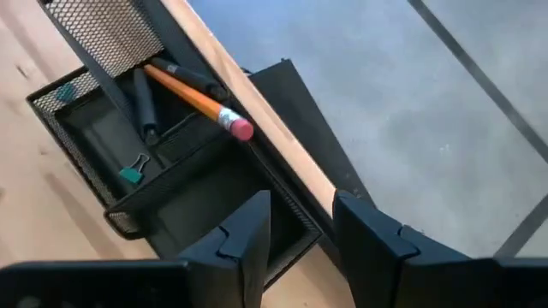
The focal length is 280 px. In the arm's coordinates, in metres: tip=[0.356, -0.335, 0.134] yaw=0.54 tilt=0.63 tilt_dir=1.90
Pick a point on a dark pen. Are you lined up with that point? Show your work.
Dark pen: at (142, 103)
Going straight down, the gripper lands at: (267, 215)
Error right in the image ≈ -0.101 m
Error up in the image ≈ 0.079 m
Image right, in the arm's axes = (cos(yaw), sin(yaw)) = (cos(0.54), sin(0.54)) = (0.858, 0.514)
Image up, in the arm's axes = (-sin(yaw), cos(yaw)) = (-0.514, 0.858)
Move = error right × image right + error up × image up = -0.101 × (0.858, 0.514) + 0.079 × (-0.514, 0.858) = (-0.127, 0.016) m
Target = tip + move = (0.356, -0.335) + (-0.127, 0.016) = (0.229, -0.319) m
Length of the move = √((-0.127)² + 0.016²) = 0.128 m
Lined up (within 0.02 m)? 0.128 ≥ 0.02, so no
